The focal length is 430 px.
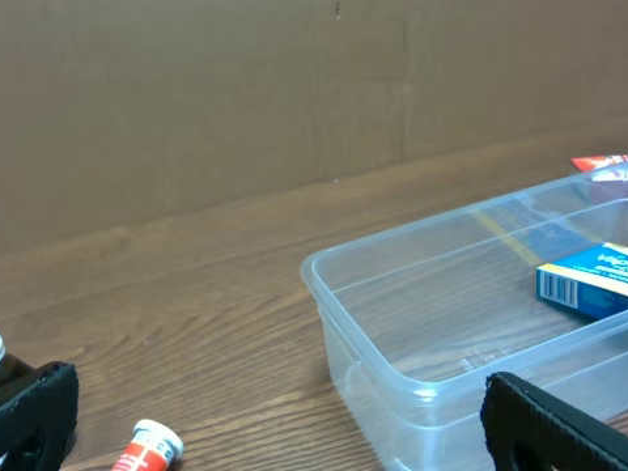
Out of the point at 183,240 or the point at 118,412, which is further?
the point at 183,240

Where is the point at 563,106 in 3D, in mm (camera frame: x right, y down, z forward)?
(414, -215, 740)

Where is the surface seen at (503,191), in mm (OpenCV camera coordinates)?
(242, -56, 567)

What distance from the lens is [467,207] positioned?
321mm

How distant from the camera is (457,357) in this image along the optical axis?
0.326 m

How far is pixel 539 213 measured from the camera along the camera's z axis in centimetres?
35.5

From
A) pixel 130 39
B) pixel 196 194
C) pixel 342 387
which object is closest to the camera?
pixel 342 387

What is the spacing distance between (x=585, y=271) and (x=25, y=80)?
0.594 metres

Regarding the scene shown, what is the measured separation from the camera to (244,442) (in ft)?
0.899

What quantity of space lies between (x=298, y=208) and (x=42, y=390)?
0.503 meters

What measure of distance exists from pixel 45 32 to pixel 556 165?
0.674m

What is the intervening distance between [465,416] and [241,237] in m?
0.363

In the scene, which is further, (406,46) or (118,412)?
(406,46)

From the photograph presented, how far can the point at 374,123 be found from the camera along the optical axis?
63.7 centimetres

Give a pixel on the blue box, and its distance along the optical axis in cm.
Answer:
[616, 278], 33.5 cm

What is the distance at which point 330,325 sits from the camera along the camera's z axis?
23.5 cm

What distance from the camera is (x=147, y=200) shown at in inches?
22.42

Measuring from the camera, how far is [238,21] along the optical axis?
1.688 ft
